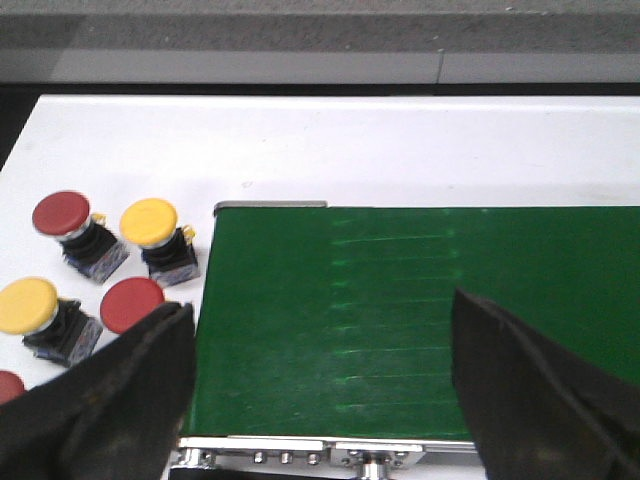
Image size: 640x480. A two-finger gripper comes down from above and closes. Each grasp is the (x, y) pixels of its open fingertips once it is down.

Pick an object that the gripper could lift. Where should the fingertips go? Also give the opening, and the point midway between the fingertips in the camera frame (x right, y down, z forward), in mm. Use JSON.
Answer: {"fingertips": [[41, 260], [115, 210]], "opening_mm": 60, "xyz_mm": [-178, 13, 364]}

